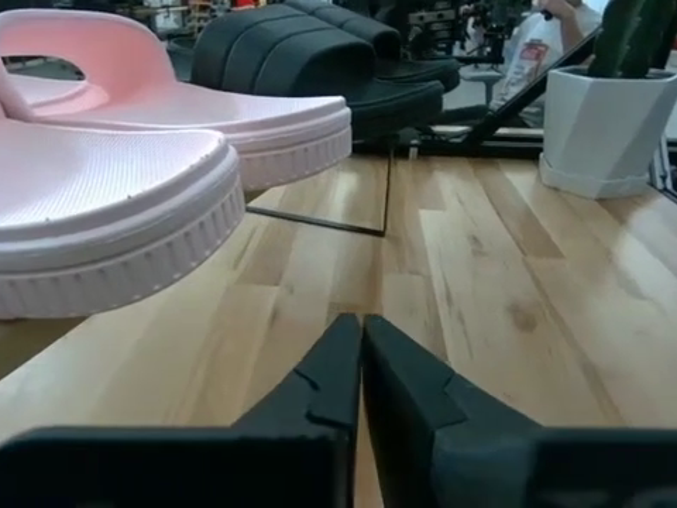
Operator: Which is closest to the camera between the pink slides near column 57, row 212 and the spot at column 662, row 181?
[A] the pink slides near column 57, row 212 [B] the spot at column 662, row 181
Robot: [A]
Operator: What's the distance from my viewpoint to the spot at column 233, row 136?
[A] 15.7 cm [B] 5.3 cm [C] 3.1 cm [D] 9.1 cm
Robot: [A]
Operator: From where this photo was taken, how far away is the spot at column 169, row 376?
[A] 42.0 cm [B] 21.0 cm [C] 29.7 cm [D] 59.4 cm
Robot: [C]
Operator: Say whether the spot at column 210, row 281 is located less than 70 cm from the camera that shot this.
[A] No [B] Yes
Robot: [B]
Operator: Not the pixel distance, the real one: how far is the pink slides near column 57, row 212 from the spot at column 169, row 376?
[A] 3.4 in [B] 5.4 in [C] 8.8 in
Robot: [C]
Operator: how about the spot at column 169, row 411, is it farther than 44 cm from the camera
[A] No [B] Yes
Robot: [A]
